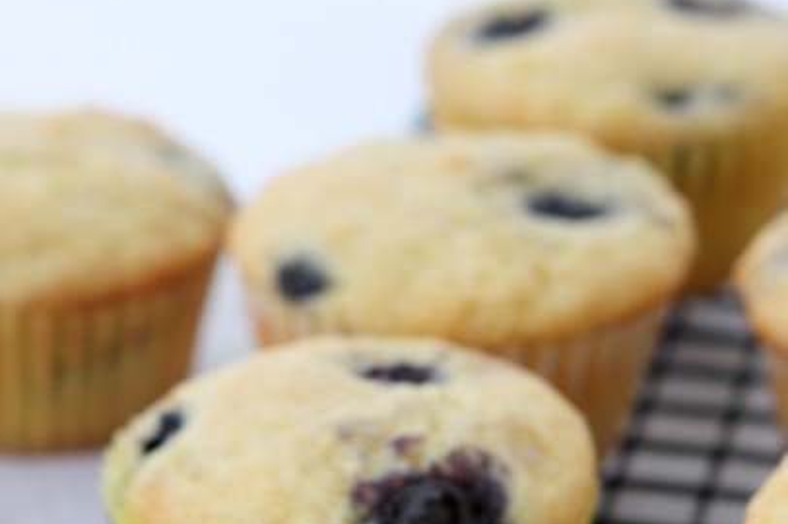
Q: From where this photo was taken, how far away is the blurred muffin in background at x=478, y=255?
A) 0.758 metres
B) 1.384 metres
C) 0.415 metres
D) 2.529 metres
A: C
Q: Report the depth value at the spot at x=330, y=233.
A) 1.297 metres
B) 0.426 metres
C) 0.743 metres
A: B
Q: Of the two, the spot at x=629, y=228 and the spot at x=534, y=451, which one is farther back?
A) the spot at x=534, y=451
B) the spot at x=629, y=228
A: B
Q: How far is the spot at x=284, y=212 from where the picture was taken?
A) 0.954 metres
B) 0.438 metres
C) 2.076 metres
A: B
